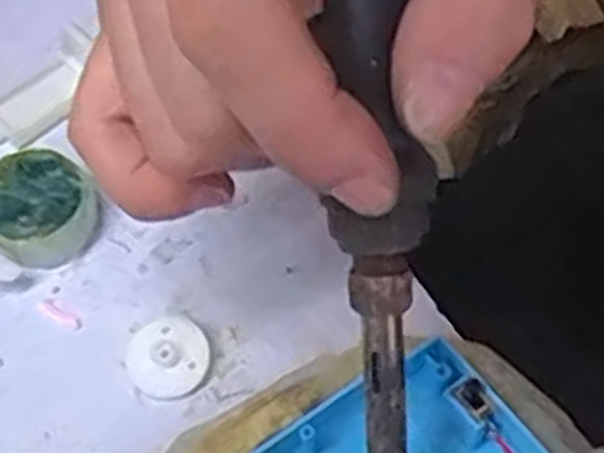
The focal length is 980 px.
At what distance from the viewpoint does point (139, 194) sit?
0.22 metres

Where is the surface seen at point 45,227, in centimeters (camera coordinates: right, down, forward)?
(-7.3, 0.1, 28.9)

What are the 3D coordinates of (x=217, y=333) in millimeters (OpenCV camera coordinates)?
(-24, 31, 282)

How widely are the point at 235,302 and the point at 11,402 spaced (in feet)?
0.23

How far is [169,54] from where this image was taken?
19.1 centimetres

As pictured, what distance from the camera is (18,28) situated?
355 millimetres

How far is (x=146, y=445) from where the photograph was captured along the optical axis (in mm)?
266

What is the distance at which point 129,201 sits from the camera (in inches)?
8.70

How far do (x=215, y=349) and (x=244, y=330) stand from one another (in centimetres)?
1.1

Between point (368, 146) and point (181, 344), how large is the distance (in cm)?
12.6

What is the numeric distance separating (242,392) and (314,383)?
0.161 ft

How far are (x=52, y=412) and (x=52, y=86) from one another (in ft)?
0.38

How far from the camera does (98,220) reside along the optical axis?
0.30 metres

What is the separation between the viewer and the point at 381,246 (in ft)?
0.62

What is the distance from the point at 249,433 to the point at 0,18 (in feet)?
0.67

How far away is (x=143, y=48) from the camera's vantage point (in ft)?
0.64

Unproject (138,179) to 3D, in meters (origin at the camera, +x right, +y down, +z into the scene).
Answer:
(-0.035, -0.010, 0.219)

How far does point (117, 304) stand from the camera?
0.29 m
